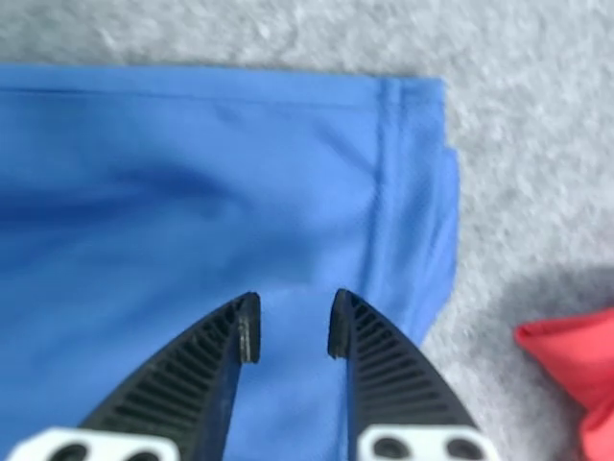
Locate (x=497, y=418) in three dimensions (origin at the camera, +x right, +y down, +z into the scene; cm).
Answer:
(7.1, 6.9, 15.7)

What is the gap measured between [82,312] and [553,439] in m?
0.174

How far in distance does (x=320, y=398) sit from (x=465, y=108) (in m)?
0.111

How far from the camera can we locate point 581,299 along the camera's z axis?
0.151 meters

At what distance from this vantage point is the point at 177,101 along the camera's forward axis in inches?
5.58

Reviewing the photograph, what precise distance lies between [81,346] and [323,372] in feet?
0.282

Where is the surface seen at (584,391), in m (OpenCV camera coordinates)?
(0.085, 0.050, 0.131)

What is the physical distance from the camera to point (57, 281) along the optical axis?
0.493ft

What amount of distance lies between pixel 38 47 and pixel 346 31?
0.099 metres

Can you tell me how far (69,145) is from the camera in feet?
0.465

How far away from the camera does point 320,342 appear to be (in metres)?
0.154

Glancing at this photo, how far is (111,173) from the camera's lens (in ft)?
0.469

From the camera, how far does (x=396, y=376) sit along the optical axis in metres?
0.090

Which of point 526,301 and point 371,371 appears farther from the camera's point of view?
point 526,301

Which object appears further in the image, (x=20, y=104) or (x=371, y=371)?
(x=20, y=104)

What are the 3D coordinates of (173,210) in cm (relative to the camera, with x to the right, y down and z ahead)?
(-4.3, -0.5, 14.7)

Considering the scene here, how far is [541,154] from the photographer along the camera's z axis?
144 millimetres

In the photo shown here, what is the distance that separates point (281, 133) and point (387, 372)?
0.274 ft

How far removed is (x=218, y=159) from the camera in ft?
0.472

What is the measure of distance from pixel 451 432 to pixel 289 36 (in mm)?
119

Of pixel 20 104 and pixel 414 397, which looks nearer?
pixel 414 397
